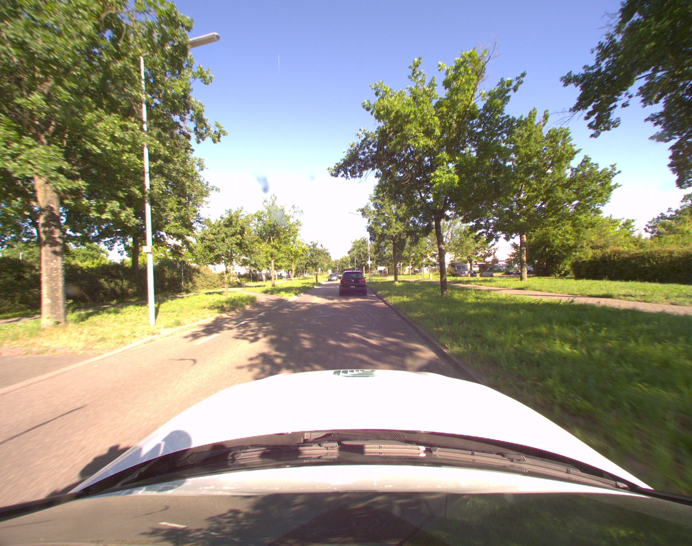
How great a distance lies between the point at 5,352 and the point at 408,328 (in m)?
9.53

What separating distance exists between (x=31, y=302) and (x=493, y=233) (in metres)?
28.8

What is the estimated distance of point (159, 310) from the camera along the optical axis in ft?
36.0

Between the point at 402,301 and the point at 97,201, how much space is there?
10423 millimetres

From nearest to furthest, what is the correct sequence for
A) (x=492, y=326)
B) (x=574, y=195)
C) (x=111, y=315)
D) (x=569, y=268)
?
(x=492, y=326) → (x=111, y=315) → (x=574, y=195) → (x=569, y=268)

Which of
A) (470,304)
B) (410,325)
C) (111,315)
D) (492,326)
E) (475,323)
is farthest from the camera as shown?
(111,315)

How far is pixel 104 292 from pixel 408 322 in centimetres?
1864

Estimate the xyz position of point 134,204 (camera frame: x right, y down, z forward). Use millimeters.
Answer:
(-7285, -2243, 8733)

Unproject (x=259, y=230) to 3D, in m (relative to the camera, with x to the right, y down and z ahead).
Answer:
(-8.90, -3.93, 25.32)

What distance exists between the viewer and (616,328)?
188 inches

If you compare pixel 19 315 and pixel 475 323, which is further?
pixel 19 315

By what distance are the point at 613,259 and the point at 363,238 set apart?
5182 centimetres

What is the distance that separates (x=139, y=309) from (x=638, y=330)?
51.7ft

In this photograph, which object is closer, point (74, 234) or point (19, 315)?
point (19, 315)

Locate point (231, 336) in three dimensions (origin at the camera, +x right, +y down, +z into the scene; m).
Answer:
(-3.12, 1.69, 6.77)

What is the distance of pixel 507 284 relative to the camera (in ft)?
51.8

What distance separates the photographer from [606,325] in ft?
16.5

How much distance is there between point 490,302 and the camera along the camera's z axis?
9.28 meters

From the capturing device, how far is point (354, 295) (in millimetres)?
17560

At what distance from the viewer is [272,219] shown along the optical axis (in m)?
24.0

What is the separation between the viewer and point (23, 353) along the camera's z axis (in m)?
5.88

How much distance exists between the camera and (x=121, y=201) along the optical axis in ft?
25.8

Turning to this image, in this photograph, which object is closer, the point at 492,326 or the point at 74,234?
the point at 492,326
